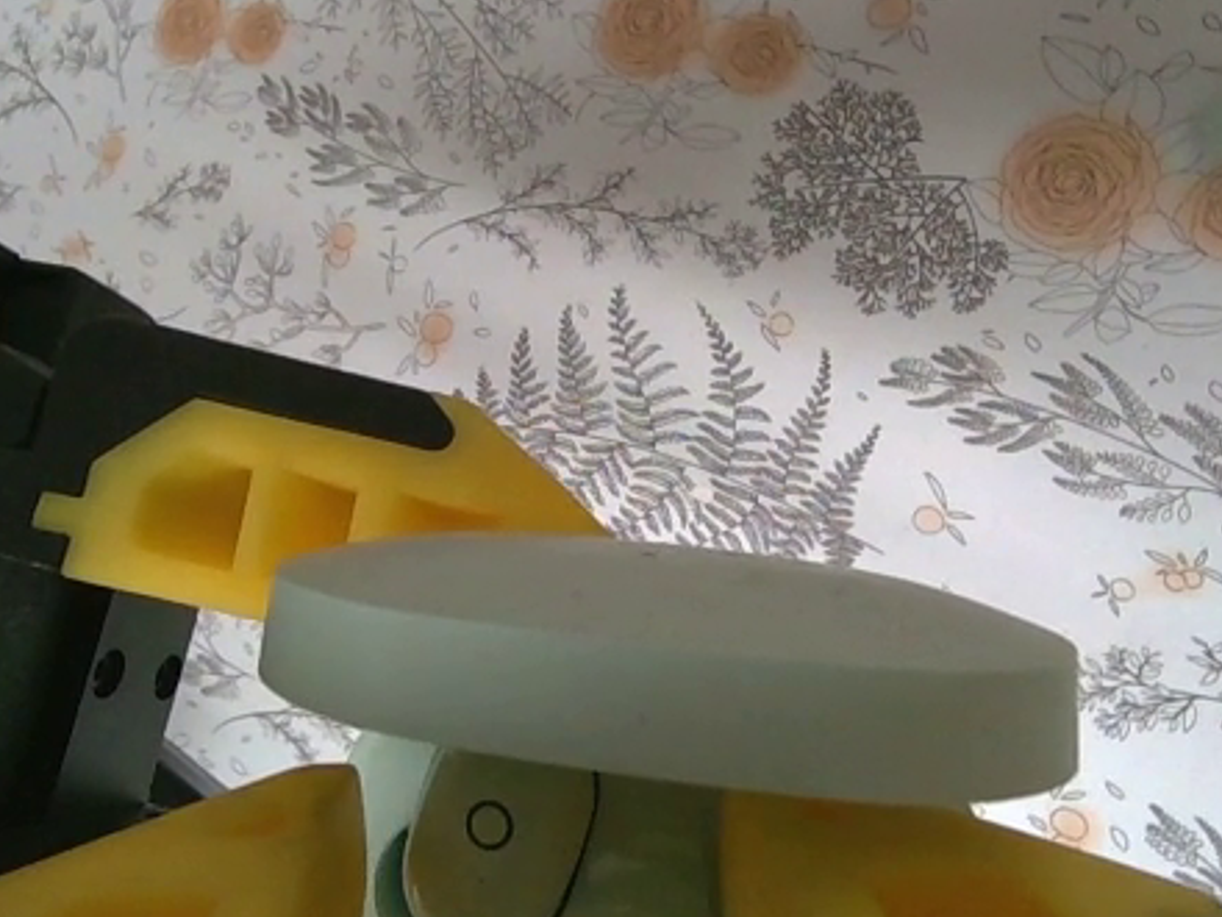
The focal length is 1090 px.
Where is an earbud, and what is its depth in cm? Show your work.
Location: (492, 857)
Edges: (410, 833), (573, 880)
Size in the image = √((573 - 410)² + (880 - 833)²) = 170 px
True size ≈ 1.5 cm
Distance from the camera = focal length · true size / size in the image = 1090 · 1.5 / 170 = 9.6 cm
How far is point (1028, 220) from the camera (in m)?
0.310
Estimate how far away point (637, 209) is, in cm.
36.6
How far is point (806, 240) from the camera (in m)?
0.338
